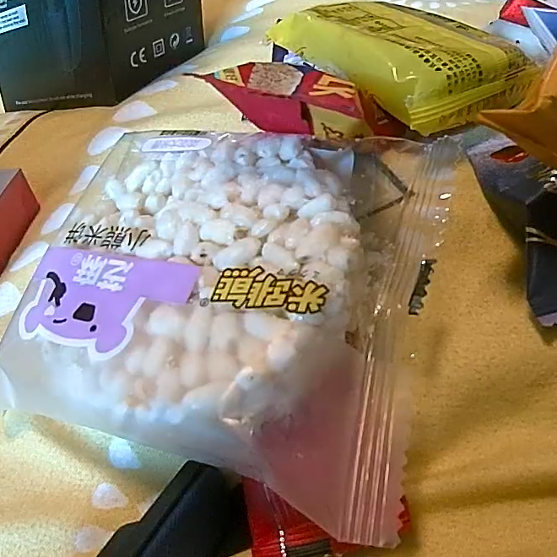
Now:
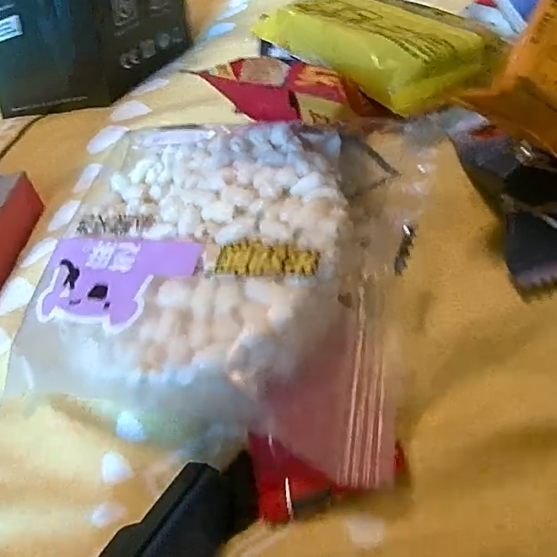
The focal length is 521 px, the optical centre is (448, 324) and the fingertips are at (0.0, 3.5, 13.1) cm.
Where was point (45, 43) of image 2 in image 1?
[51, 36]
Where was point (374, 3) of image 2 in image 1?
[395, 13]
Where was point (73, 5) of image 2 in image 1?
out of view
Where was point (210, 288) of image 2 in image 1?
[206, 317]
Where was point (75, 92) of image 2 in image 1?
[80, 89]
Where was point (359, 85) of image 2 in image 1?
[376, 98]
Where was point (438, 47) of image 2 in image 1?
[461, 62]
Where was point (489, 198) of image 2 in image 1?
[511, 228]
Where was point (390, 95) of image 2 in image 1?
[408, 111]
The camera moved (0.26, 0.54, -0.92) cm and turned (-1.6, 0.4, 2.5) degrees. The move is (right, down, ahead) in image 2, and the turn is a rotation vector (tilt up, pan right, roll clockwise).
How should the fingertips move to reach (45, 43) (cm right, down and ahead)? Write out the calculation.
Same point in image 1: (51, 36)
Lens distortion: too large to triangulate
Depth: about 15.8 cm
Right of the camera: about -18.6 cm
Down from the camera: about -12.9 cm
Offset = (right, down, depth) - fingertips = (-18.6, -12.9, 15.8) - (0.0, 3.5, 13.1) = (-18.6, -16.4, 2.7) cm
Would closing now pinch that exact spot? no
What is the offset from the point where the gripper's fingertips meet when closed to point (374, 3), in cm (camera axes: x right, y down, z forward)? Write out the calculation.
Same point in image 1: (395, 13)
Lens distortion: too large to triangulate
Depth: about 17.7 cm
Right of the camera: about -2.9 cm
Down from the camera: about -12.7 cm
Offset = (right, down, depth) - fingertips = (-2.9, -12.7, 17.7) - (0.0, 3.5, 13.1) = (-2.9, -16.2, 4.6) cm
Would closing now pinch that exact spot? no
